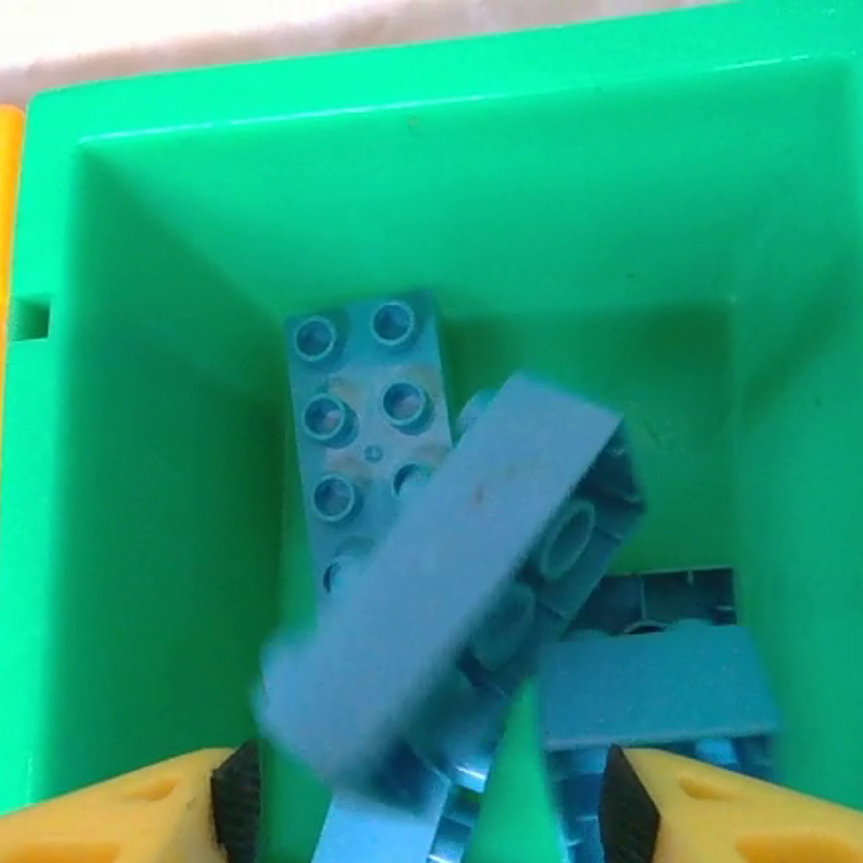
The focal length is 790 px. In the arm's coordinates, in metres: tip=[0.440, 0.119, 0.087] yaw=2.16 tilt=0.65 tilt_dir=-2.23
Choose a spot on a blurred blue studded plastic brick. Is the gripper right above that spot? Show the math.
Blurred blue studded plastic brick: pixel (444, 591)
Where the gripper would land: (479, 742)
Offset right in the picture ≈ -0.002 m
Offset up in the picture ≈ 0.024 m
Picture right, in the arm's axes = (cos(yaw), sin(yaw)) = (cos(2.16), sin(2.16)) = (-0.556, 0.831)
Picture up, in the arm's axes = (-sin(yaw), cos(yaw)) = (-0.831, -0.556)
Move = offset right × picture right + offset up × picture up = -0.002 × (-0.556, 0.831) + 0.024 × (-0.831, -0.556) = (-0.019, -0.015) m
Target = tip + move = (0.440, 0.119) + (-0.019, -0.015) = (0.421, 0.104) m
Length of the move = √((-0.019)² + (-0.015)²) = 0.024 m
Lined up (within 0.02 m)? 0.024 ≥ 0.02, so no
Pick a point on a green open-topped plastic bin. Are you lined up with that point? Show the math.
Green open-topped plastic bin: pixel (105, 402)
Where the gripper would land: (479, 742)
Offset right in the picture ≈ -0.048 m
Offset up in the picture ≈ 0.052 m
Picture right, in the arm's axes = (cos(yaw), sin(yaw)) = (cos(2.16), sin(2.16)) = (-0.556, 0.831)
Picture up, in the arm's axes = (-sin(yaw), cos(yaw)) = (-0.831, -0.556)
Move = offset right × picture right + offset up × picture up = -0.048 × (-0.556, 0.831) + 0.052 × (-0.831, -0.556) = (-0.017, -0.069) m
Target = tip + move = (0.440, 0.119) + (-0.017, -0.069) = (0.423, 0.050) m
Length of the move = √((-0.017)² + (-0.069)²) = 0.071 m
Lined up (within 0.02 m)? 0.071 ≥ 0.02, so no
